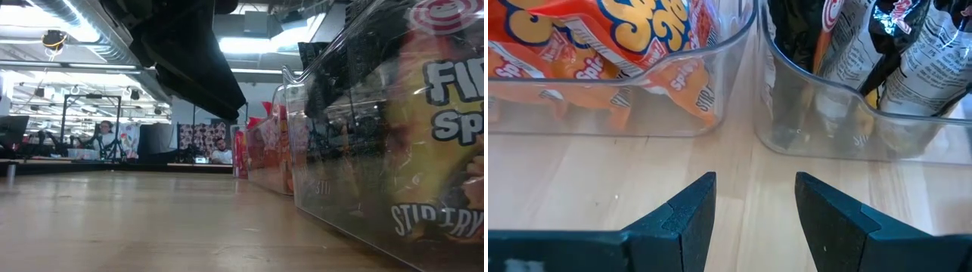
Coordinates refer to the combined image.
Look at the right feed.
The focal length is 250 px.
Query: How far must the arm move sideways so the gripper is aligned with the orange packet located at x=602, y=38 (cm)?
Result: left: 7.6
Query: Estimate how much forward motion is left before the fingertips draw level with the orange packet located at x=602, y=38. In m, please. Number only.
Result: 0.035
